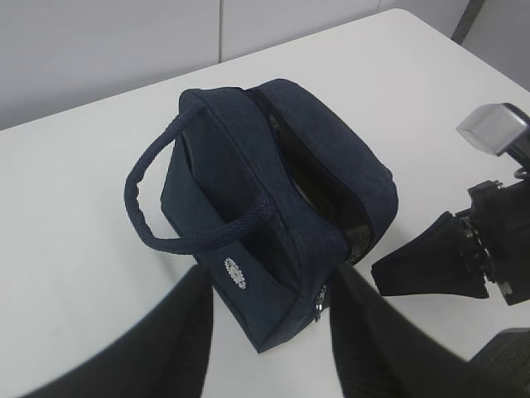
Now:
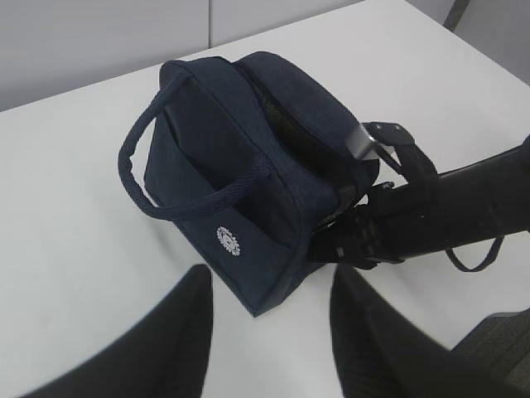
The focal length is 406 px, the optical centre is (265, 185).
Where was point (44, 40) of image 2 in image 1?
[58, 55]
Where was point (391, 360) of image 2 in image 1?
on the gripper
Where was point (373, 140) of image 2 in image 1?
moved
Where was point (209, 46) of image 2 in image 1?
[220, 59]
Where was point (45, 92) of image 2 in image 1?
[58, 106]
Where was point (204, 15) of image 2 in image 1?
[214, 29]
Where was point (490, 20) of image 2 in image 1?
[500, 31]
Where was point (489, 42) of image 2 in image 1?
[500, 53]
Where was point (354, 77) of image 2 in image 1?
[363, 89]
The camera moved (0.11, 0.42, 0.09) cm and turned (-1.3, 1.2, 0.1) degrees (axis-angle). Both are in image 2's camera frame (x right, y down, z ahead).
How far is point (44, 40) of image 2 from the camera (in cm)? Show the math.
Same point in image 1: (58, 55)
Lens distortion: small
Without the rotation = (58, 55) rotated by (1.3, -1.2, -0.1) degrees = (45, 44)
Shift in y = 44 - 40 = 4 px, too small to triangulate
Estimated depth ~ 52.6 cm
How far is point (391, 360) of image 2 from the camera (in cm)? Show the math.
Same point in image 1: it moves with the camera, so can't triangulate
Estimated depth ~ 7.2 cm
